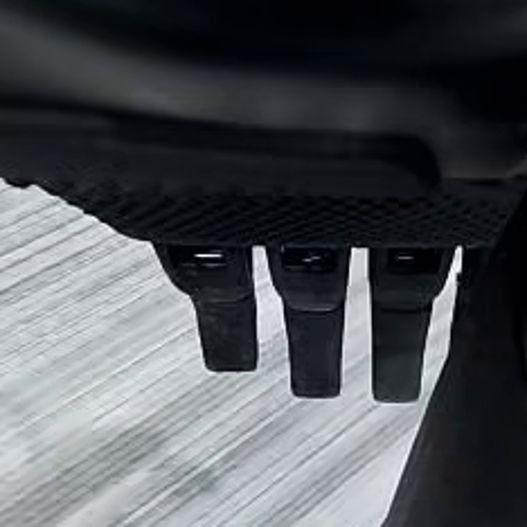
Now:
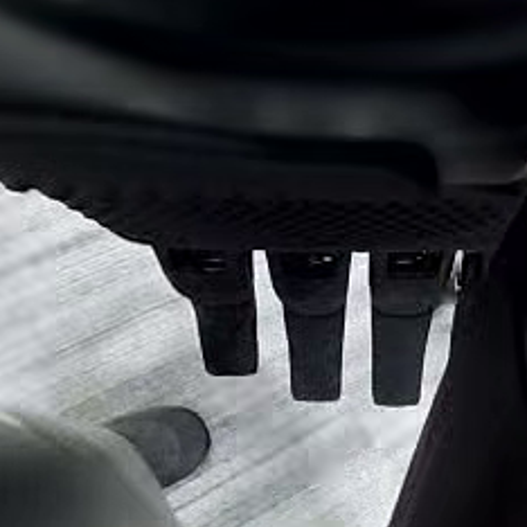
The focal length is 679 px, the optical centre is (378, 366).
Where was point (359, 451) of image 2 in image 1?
hidden
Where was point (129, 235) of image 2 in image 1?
on the gripper
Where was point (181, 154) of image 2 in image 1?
on the gripper
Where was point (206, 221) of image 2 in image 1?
on the gripper
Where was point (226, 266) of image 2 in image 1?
on the gripper
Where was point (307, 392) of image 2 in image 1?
on the gripper
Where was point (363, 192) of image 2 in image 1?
on the gripper
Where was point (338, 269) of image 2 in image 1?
on the gripper
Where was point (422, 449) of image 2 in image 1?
on the gripper
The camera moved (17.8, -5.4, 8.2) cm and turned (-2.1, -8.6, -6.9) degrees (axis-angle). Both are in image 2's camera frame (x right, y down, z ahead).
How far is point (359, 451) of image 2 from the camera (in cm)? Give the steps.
Match in image 1: hidden, so can't triangulate
Depth by eye ≈ 59.3 cm
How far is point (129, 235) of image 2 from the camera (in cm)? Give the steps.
Match in image 1: it moves with the camera, so can't triangulate
Depth by eye ≈ 8.5 cm
